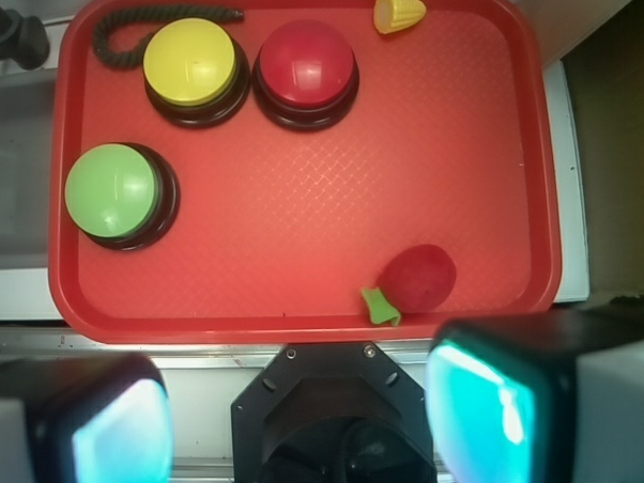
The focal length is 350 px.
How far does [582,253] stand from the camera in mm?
311

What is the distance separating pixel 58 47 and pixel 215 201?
21.6cm

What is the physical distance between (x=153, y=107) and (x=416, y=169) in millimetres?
225

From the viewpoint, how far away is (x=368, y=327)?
0.886 ft

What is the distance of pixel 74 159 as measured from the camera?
272mm

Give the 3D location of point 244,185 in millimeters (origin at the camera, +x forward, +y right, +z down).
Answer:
(285, -63, -46)

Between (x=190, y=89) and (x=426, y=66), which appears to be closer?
(x=190, y=89)

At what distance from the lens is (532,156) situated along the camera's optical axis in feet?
0.972

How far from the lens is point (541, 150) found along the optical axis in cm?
29.1

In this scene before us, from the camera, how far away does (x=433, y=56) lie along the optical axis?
0.996ft

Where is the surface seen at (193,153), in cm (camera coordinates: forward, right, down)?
(28.4, -10.6, -7.3)

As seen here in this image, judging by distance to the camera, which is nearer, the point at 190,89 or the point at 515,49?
the point at 190,89

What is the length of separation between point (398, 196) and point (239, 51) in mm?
172

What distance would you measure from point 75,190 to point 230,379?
18.7cm

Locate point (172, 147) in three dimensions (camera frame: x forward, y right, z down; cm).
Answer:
(28.4, -12.3, -7.8)

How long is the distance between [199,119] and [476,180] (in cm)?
23.2

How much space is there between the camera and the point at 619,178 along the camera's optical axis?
280mm

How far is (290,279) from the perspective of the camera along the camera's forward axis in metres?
0.282

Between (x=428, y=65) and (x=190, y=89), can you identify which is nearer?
(x=190, y=89)

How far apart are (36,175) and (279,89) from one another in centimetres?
26.0

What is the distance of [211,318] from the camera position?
276mm
